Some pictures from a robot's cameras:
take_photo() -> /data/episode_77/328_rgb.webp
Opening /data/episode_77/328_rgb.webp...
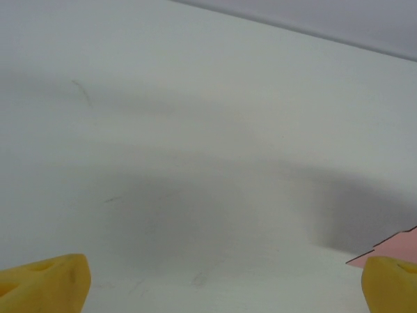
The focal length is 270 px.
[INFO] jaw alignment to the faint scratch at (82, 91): left: 0.151 meters; up: 0.018 meters
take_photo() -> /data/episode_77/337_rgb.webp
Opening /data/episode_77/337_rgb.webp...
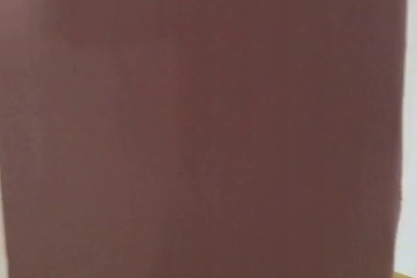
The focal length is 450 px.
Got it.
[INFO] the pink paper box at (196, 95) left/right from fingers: left: 0.001 meters
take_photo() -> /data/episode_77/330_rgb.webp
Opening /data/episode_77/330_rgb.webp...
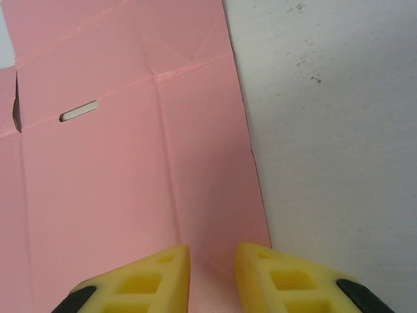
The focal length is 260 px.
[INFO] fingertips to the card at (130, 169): left: 0.035 meters; up: 0.020 meters; forward: 0.026 meters
